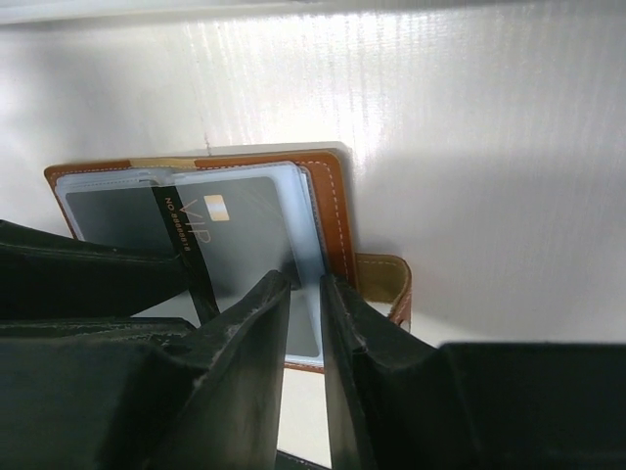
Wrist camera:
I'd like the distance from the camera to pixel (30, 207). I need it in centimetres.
The depth is 22.3 centimetres.
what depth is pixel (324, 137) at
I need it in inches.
About 5.1 inches from the camera.
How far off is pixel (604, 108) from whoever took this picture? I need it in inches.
I'd estimate 3.7 inches.
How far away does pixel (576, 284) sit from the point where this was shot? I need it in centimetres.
Roughly 11.7 centimetres from the viewpoint.
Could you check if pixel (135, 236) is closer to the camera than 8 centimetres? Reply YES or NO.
NO
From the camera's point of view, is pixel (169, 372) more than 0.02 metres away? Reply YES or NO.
YES
